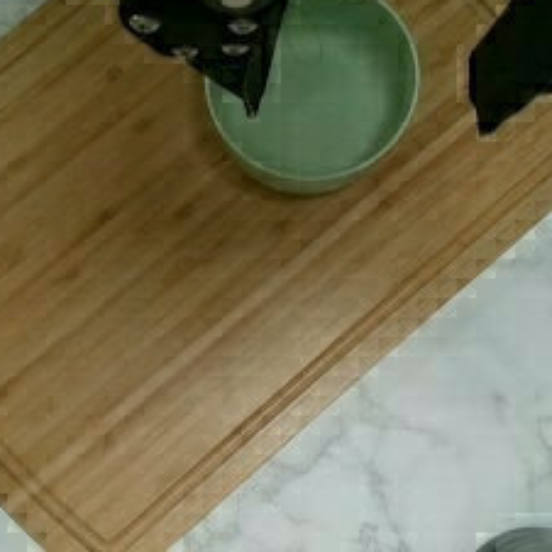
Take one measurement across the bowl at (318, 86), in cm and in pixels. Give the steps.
Actual span ≈ 12.1 cm
Opposite edges: (248, 170), (390, 9)
Span in the image = sqrt((390 - 248)^2 + (170 - 9)^2) = 215 px
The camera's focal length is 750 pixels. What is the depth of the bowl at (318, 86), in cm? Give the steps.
Distance from the camera = focal length * actual span / span in the image = 750 * 12.1 / 215 = 42.2 cm
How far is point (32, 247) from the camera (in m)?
0.44
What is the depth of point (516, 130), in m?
0.45
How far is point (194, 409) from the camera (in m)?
0.43
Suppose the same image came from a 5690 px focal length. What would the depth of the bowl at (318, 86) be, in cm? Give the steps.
Distance from the camera = focal length * actual span / span in the image = 5690 * 12.1 / 215 = 320.2 cm
